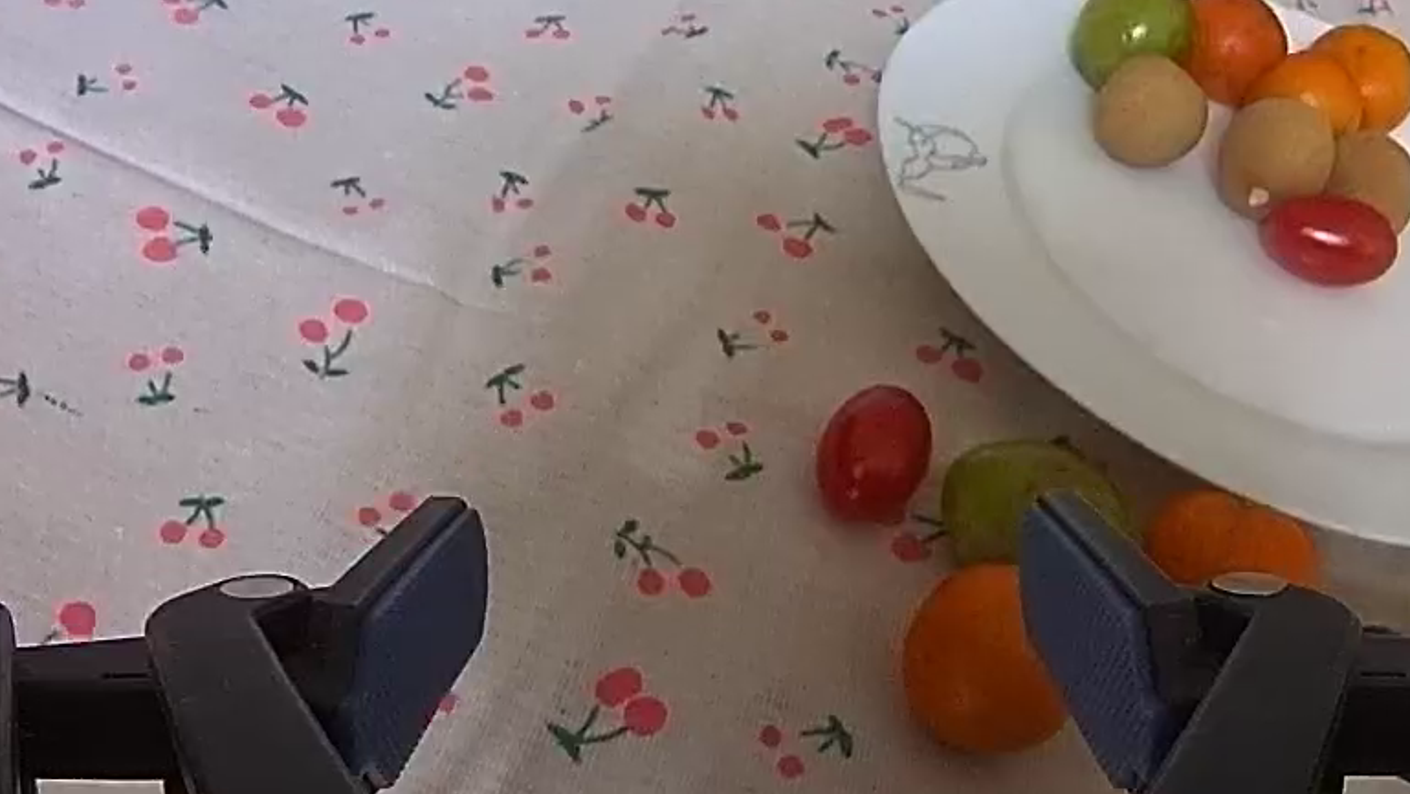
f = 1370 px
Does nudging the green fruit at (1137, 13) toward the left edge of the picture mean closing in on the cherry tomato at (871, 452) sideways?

yes

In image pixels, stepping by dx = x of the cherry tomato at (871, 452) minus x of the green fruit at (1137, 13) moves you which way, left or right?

left

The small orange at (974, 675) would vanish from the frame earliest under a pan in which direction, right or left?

left

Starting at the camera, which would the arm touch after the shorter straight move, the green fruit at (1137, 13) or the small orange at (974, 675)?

the small orange

